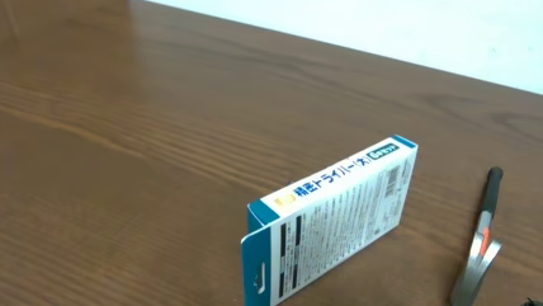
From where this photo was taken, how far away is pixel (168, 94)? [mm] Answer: Roughly 483 mm
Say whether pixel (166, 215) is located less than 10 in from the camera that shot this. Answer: No
